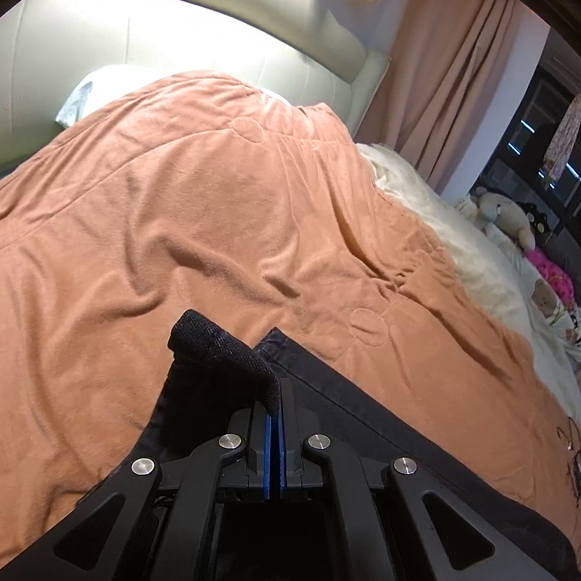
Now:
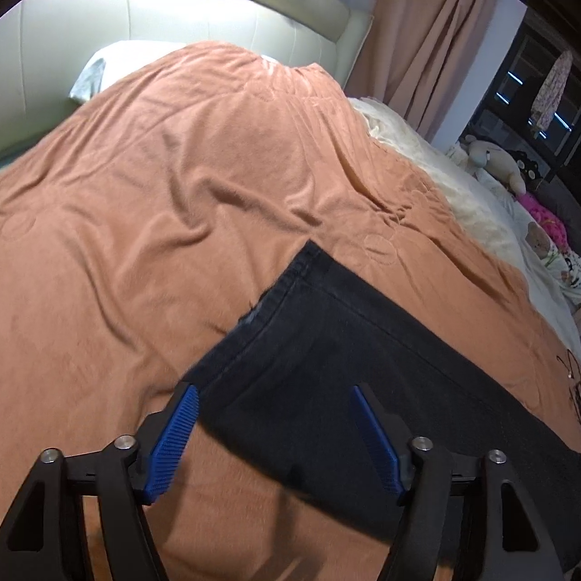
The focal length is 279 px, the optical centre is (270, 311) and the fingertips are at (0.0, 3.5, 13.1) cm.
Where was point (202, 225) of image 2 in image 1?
[151, 292]
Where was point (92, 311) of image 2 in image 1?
[20, 382]
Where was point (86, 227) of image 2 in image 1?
[34, 278]
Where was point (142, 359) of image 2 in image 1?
[54, 453]
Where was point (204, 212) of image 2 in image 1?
[157, 276]
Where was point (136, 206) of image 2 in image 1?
[88, 259]
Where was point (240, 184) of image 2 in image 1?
[204, 243]
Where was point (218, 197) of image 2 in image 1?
[176, 258]
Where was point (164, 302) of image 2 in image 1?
[91, 385]
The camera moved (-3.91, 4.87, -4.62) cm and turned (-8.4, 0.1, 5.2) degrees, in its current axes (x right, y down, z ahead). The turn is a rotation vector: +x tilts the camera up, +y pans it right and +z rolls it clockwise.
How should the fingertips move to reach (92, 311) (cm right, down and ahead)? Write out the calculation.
In image 1: (20, 382)
Lens distortion: too large to triangulate
Estimated depth ≈ 19.4 cm
Right of the camera ≈ -14.5 cm
Down from the camera ≈ 0.0 cm
From the fingertips = (right, down, depth) - fingertips = (-14.5, 0.0, 19.4) - (0.0, 3.5, 13.1) = (-14.5, -3.5, 6.3) cm
Between the fingers? no
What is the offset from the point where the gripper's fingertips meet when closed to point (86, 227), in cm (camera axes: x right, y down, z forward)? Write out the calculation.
In image 1: (34, 278)
Lens distortion: too large to triangulate
Estimated depth ≈ 23.4 cm
Right of the camera ≈ -19.1 cm
Down from the camera ≈ -8.7 cm
From the fingertips = (right, down, depth) - fingertips = (-19.1, -8.7, 23.4) - (0.0, 3.5, 13.1) = (-19.1, -12.2, 10.3) cm
Between the fingers? no
